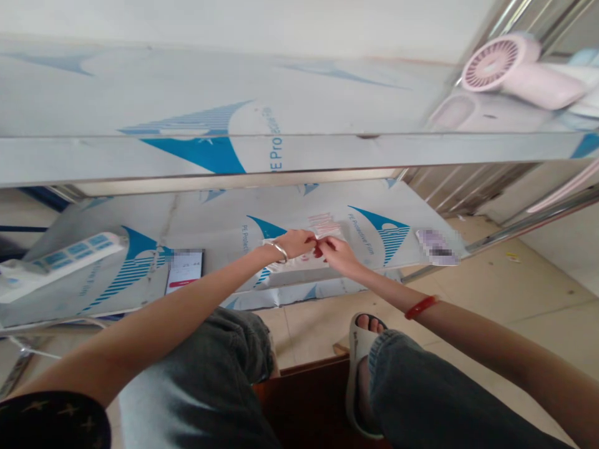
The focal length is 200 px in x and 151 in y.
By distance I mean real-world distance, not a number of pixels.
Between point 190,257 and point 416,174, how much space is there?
37.17 inches

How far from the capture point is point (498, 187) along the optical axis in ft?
4.01

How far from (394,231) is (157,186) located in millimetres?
834

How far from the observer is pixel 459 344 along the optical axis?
23.8 cm

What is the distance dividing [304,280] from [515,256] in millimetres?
1410

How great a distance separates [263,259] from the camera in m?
0.30

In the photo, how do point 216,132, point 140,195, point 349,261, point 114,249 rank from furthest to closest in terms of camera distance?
point 140,195
point 114,249
point 349,261
point 216,132

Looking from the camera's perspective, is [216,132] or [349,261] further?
[349,261]

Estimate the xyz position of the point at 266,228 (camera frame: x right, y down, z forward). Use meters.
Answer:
(-0.103, 0.016, 0.626)

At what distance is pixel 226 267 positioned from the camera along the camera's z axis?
26.4cm

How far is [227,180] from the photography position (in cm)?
78.5

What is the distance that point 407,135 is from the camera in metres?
0.14

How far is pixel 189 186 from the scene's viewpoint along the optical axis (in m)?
0.73

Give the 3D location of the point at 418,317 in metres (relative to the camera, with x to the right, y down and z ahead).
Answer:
(0.164, 0.170, 0.266)

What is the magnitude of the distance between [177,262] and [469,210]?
1871 millimetres

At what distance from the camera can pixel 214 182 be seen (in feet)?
2.47

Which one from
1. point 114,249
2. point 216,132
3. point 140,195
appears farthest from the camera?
point 140,195

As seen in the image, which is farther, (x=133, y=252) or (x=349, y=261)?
(x=133, y=252)

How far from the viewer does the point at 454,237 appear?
23.41 inches

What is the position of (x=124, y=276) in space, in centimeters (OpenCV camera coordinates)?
(-41.6, 16.5, 48.7)

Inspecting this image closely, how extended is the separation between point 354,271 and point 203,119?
0.32 metres

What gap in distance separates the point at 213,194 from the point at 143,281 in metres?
0.40

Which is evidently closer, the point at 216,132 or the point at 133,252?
the point at 216,132
